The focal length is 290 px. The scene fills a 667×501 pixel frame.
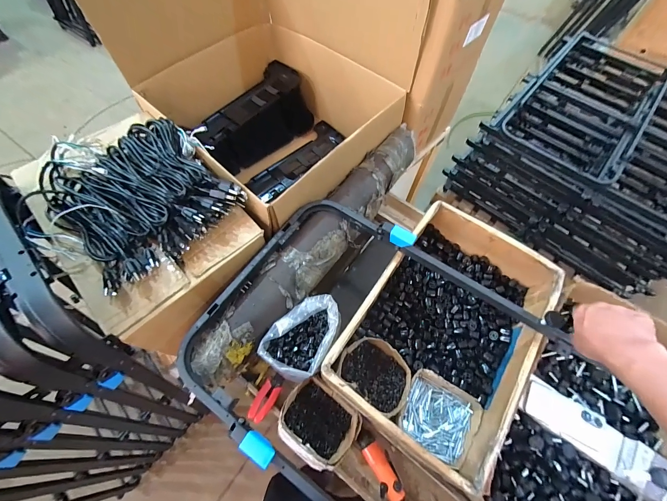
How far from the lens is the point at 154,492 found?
117.3 cm

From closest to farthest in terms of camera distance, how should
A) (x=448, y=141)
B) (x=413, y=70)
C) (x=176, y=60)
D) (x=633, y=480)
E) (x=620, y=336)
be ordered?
(x=620, y=336) < (x=633, y=480) < (x=413, y=70) < (x=176, y=60) < (x=448, y=141)

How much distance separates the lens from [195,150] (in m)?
0.688

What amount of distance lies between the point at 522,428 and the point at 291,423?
0.513m

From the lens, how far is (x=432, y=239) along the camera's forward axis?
83.0 cm

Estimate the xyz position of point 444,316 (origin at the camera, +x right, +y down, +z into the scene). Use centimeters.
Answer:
(29.2, 17.5, 75.7)

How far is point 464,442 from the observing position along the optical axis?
1.996 feet

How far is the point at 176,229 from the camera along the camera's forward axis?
61.5 cm

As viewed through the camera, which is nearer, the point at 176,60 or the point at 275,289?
the point at 275,289

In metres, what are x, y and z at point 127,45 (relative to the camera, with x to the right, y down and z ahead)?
(-0.516, -0.514, 0.725)

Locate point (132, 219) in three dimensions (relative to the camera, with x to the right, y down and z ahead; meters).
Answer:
(-0.440, -0.066, 0.631)

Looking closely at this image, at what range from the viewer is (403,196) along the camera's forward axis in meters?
1.377

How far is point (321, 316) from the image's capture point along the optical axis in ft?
2.166

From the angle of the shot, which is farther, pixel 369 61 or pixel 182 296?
pixel 369 61

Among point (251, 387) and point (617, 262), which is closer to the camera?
point (251, 387)

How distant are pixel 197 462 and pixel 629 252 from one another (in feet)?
7.265

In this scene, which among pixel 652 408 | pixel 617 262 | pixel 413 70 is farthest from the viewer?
pixel 617 262

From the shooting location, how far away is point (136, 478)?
113.0 centimetres

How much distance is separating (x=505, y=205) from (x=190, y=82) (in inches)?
62.44

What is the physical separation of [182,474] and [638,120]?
259.8cm

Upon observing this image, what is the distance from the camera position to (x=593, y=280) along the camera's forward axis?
1.440 metres

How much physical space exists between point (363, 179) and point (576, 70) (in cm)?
189.4

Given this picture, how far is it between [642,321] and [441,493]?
54.3 cm
